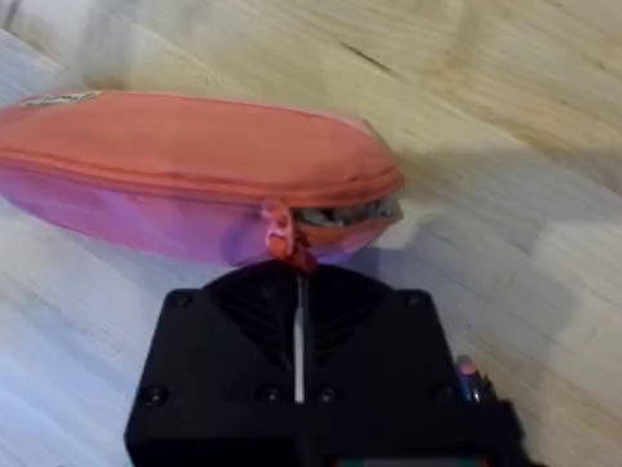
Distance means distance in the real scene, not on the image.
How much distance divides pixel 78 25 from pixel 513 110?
9.97 inches

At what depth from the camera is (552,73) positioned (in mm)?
235

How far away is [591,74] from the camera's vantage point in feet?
0.760

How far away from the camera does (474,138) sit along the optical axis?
0.244 meters

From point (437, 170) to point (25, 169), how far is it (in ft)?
0.643

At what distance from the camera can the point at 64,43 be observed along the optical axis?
28.2 centimetres

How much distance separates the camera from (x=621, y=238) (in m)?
0.237

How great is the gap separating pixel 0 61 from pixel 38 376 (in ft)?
0.674

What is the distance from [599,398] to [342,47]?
0.224 m

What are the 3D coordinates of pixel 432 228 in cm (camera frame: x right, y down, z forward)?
(6.4, -0.2, 25.3)

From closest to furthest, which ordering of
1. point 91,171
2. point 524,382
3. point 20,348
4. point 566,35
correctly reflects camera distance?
point 91,171 → point 566,35 → point 524,382 → point 20,348

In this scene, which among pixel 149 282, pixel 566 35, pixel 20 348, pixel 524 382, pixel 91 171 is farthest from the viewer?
pixel 20 348

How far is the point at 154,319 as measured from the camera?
290 mm

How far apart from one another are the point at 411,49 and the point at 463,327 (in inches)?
5.82

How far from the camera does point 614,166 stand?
0.767ft

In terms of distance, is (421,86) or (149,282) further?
(149,282)

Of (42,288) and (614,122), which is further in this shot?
(42,288)

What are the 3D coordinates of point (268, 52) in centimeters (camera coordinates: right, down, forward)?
(-2.3, -10.0, 26.0)

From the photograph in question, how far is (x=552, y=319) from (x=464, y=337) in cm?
4.4

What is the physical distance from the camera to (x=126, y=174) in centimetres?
19.7

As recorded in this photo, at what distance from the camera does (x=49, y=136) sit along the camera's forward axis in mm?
208

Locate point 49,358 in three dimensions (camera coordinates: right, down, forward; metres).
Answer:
(-0.172, 0.082, 0.306)

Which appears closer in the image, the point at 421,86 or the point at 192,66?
the point at 421,86
